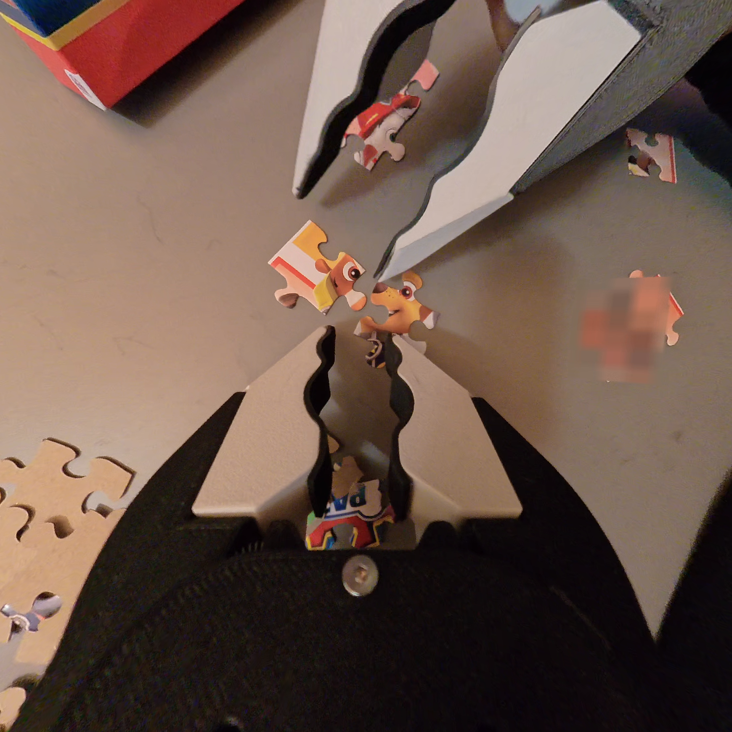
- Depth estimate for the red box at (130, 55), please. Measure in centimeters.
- 12.7 centimeters
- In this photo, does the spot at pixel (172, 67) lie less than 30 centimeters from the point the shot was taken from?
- Yes
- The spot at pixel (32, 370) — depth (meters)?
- 0.132 meters
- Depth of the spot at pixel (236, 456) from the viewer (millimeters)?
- 75 millimeters
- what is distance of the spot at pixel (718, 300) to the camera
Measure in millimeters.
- 211 millimeters
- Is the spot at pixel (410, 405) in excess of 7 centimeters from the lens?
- Yes
